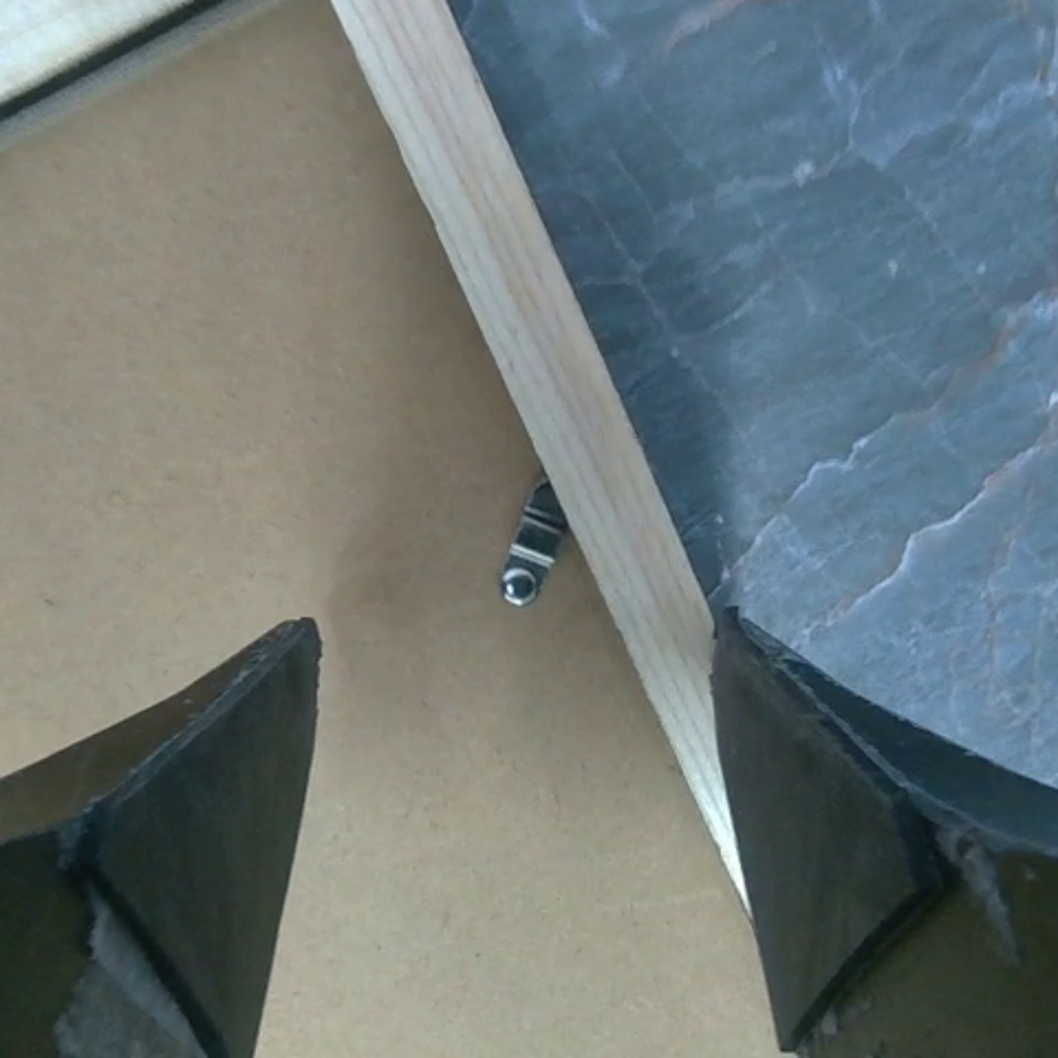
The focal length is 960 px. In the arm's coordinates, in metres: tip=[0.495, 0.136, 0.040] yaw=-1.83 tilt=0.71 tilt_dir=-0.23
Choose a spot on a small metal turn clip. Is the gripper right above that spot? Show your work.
Small metal turn clip: pixel (545, 523)
Where the gripper would land: (519, 604)
Error right in the image ≈ 0.005 m
Error up in the image ≈ 0.016 m
Image right, in the arm's axes = (cos(yaw), sin(yaw)) = (cos(-1.83), sin(-1.83)) = (-0.256, -0.967)
Image up, in the arm's axes = (-sin(yaw), cos(yaw)) = (0.967, -0.256)
Move = error right · image right + error up · image up = 0.005 · (-0.256, -0.967) + 0.016 · (0.967, -0.256) = (0.014, -0.009) m
Goal = tip + move = (0.495, 0.136) + (0.014, -0.009) = (0.509, 0.127) m
Length of the move = √(0.014² + (-0.009)²) = 0.017 m
Lined up (within 0.02 m)? 0.017 < 0.02, so yes
